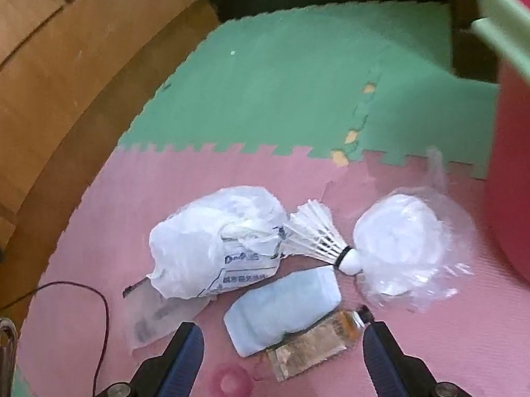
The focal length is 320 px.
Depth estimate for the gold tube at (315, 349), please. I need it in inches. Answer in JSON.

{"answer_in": 12.1}

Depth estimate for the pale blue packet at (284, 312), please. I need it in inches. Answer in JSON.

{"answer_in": 12.6}

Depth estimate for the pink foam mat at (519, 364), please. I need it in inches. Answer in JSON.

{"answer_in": 9.1}

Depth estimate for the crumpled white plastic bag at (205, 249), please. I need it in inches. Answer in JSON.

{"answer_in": 13.5}

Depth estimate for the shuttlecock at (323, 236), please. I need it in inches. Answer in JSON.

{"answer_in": 12.8}

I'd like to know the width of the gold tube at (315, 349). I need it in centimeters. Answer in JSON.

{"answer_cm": 3.7}

